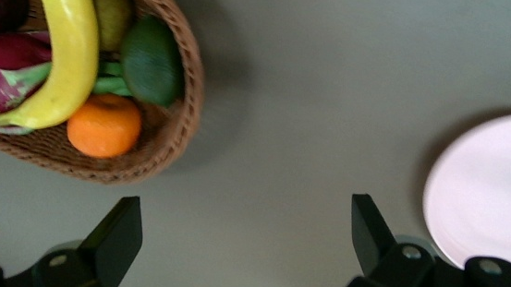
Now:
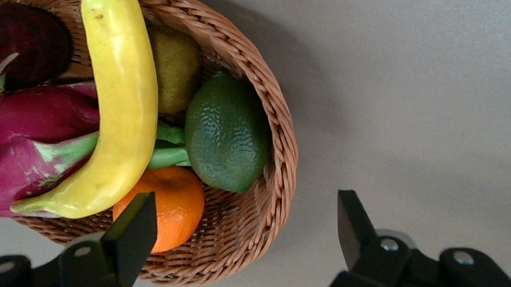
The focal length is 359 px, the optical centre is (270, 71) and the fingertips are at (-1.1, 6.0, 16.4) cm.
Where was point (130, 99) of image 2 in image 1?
[74, 32]
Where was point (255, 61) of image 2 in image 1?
[169, 4]
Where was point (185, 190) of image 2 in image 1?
[124, 110]
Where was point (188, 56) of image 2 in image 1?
[122, 5]
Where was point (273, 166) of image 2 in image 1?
[185, 83]
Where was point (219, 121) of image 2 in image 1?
[144, 49]
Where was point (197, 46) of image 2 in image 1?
out of view
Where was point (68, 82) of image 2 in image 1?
[26, 31]
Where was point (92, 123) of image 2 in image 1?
[47, 59]
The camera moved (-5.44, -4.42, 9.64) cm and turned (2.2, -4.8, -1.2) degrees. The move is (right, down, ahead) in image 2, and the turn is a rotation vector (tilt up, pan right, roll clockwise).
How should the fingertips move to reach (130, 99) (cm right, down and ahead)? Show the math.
In image 1: (74, 32)
Lens distortion: small
Corrected for the turn = (74, 32) rotated by (-2.2, 4.8, 1.2) degrees = (113, 44)
Parallax in y = 44 − 99 = -55 px
Pixels from centre = 44 − 71 = -27 px
Depth = (focal length × move down − pixels from centre × move ahead) / parallax = (359 × (-4.42) − (-27) × 9.64) / (-55) = (-1586.78 − (-260.28)) / (-55) = -1326.5 / (-55) = 24.1 cm
Right of the camera = (x − centre x) × depth / focal length = (130 − 270) × 24.1 / 359 = -9.4 cm
Down from the camera = (y − centre y) × depth / focal length = (99 − 71) × 24.1 / 359 = 1.9 cm
Offset = (right, down, depth) − fingertips = (-9.4, 1.9, 24.1) − (-1.1, 6.0, 16.4) = (-8.3, -4.1, 7.7) cm
Between the fingers? no
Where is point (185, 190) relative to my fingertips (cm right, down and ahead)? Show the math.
In image 1: (124, 110)
Lens distortion: small
Corrected for the turn = (124, 110) rotated by (-2.2, 4.8, 1.2) degrees = (156, 120)
Parallax in y = 120 − 190 = -70 px
Pixels from centre = 120 − 71 = 49 px
Depth = (focal length × move down − pixels from centre × move ahead) / parallax = (359 × (-4.42) − 49 × 9.64) / (-70) = (-1586.78 − 472.36) / (-70) = -2059.14 / (-70) = 29.4 cm
Right of the camera = (x − centre x) × depth / focal length = (185 − 270) × 29.4 / 359 = -7.0 cm
Down from the camera = (y − centre y) × depth / focal length = (190 − 71) × 29.4 / 359 = 9.7 cm
Offset = (right, down, depth) − fingertips = (-7.0, 9.7, 29.4) − (-1.1, 6.0, 16.4) = (-5.9, 3.7, 13.0) cm
Between the fingers? no
